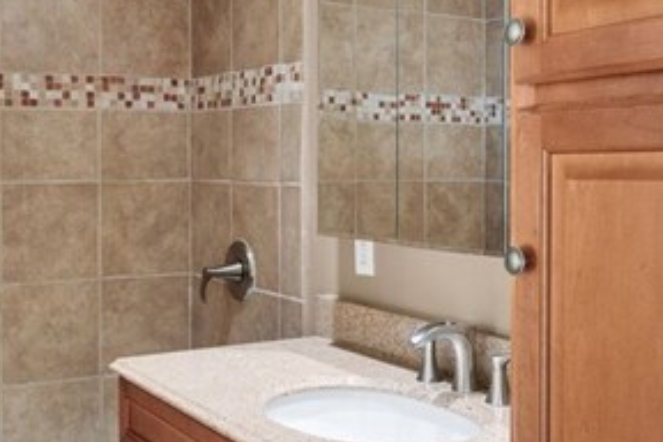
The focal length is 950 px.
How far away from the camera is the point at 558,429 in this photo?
3.38 ft

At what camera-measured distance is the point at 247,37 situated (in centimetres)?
279

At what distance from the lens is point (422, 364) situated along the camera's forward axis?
2.05 metres

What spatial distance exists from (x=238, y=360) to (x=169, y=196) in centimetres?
108

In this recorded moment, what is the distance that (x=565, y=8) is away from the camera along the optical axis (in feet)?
3.33

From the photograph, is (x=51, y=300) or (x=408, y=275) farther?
(x=51, y=300)

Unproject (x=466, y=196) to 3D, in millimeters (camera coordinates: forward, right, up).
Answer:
(1960, 274, 50)

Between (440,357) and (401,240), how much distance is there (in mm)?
282

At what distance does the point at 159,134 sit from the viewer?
313 cm

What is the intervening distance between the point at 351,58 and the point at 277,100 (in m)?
0.38

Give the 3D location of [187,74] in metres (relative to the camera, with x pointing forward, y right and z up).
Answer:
(3.17, -0.49, 0.49)

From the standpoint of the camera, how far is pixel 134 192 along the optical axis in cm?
310

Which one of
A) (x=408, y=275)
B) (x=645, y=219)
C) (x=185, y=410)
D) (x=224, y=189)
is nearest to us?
(x=645, y=219)

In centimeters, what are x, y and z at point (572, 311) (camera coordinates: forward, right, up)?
(102, 25, -10)

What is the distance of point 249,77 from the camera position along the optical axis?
9.16ft

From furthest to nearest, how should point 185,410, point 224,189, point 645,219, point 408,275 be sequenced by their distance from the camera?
point 224,189, point 408,275, point 185,410, point 645,219

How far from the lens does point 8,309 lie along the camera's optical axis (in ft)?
9.57

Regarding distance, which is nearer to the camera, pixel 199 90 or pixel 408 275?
pixel 408 275

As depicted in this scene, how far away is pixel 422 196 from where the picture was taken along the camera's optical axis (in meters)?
2.11

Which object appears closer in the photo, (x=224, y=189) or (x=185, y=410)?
(x=185, y=410)

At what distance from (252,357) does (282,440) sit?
2.23ft

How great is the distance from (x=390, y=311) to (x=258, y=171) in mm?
688

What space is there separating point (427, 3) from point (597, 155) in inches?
46.0
